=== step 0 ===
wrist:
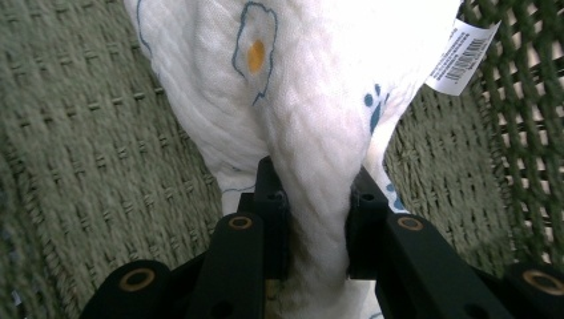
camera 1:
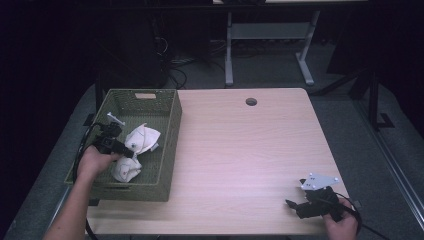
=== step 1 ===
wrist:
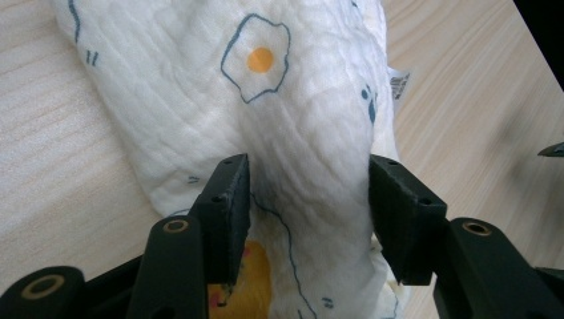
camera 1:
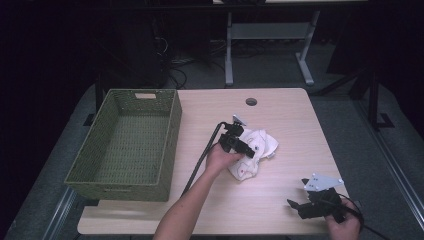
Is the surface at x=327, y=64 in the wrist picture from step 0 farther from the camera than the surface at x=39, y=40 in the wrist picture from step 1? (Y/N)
N
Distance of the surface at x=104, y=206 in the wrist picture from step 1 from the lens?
102mm
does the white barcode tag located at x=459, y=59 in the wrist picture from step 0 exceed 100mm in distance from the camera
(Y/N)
Y
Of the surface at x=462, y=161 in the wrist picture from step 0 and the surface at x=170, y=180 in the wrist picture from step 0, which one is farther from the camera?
the surface at x=462, y=161 in the wrist picture from step 0
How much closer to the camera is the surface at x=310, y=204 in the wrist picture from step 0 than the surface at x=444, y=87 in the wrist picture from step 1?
119mm
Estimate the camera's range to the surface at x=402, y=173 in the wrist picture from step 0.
172mm
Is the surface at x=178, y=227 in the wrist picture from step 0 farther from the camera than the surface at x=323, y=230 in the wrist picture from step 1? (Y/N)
Y
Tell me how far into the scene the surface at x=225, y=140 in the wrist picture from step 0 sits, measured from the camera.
97mm
